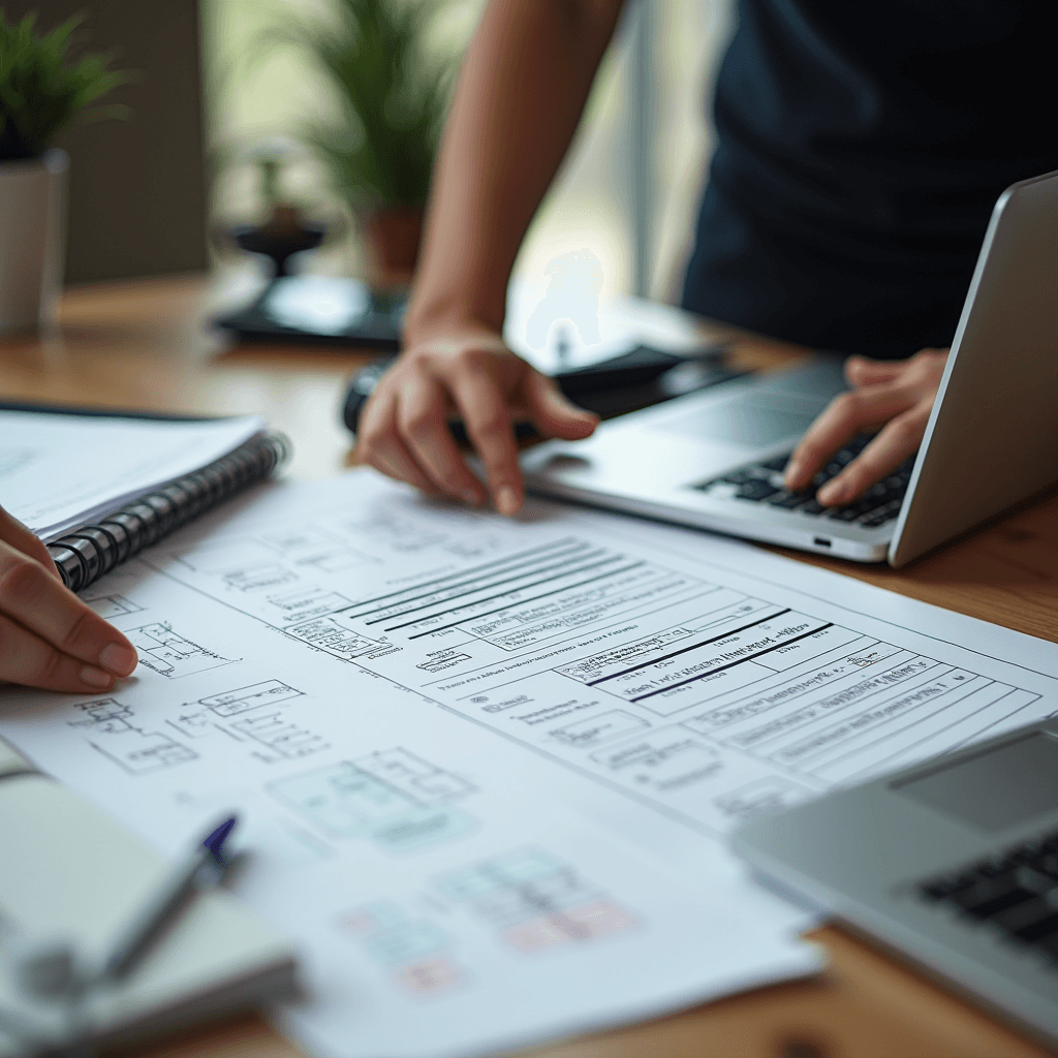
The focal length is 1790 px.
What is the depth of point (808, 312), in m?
1.440
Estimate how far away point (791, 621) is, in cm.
89.8
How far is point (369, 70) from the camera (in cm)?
242.7
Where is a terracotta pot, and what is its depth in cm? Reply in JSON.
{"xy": [394, 238], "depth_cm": 188.1}
